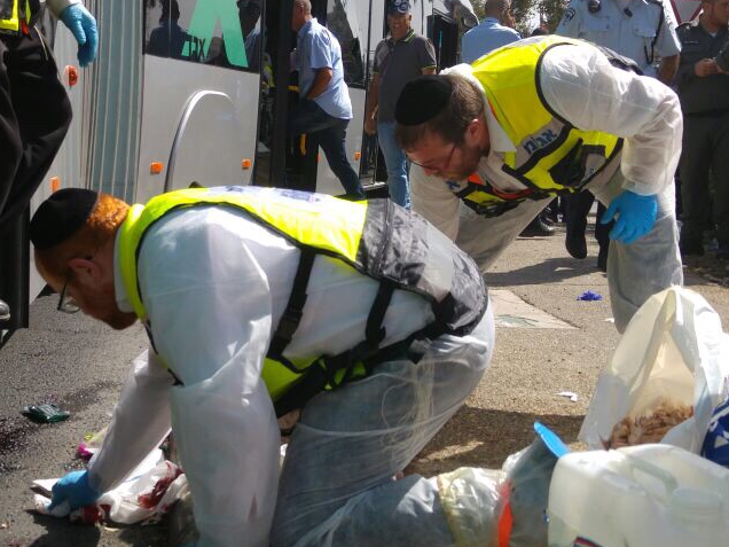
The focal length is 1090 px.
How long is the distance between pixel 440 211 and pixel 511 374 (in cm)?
84

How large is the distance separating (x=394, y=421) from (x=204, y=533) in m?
0.56

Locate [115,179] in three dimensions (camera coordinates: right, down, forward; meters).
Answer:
(-1.27, -0.48, 5.44)

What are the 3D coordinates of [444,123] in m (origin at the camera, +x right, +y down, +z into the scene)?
(0.25, -0.48, 3.45)

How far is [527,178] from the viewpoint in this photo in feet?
12.2

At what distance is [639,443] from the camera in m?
2.95

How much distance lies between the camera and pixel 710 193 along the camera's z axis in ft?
29.0

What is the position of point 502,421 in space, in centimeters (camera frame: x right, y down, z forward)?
(48, 52, 391)

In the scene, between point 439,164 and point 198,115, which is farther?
point 198,115

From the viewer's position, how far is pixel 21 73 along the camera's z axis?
3.57 metres

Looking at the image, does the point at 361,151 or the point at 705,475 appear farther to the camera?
the point at 361,151

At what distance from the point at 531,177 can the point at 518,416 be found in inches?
34.5

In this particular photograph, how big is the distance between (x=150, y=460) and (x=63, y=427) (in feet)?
2.69

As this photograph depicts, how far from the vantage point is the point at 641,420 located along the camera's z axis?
2.96 meters

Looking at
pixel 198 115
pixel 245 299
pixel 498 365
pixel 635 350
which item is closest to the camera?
pixel 245 299

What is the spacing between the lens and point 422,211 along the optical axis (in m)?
4.13

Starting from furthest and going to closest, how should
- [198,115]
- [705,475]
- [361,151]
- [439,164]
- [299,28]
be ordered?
[361,151], [299,28], [198,115], [439,164], [705,475]

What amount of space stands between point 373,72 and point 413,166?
7275 mm

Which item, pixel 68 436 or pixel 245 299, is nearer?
pixel 245 299

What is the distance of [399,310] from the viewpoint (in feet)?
8.78

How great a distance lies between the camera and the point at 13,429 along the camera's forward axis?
385cm

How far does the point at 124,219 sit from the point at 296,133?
20.4 feet

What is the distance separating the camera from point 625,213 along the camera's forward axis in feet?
12.3
